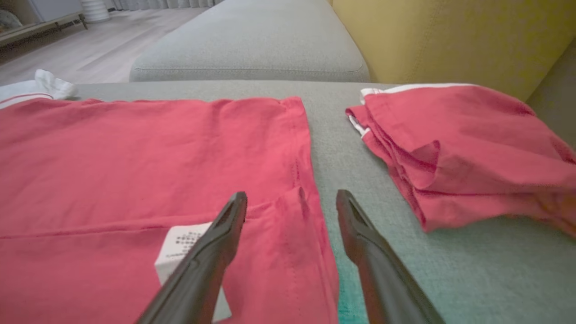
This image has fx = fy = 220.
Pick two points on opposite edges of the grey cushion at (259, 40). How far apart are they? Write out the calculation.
Actual size ≈ 48.2 cm
Endpoints: (159, 40), (353, 40)
Size in the image = 353 − 159 = 194 px
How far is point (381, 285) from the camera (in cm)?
6.3
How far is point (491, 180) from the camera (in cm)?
11.7
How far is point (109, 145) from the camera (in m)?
0.183
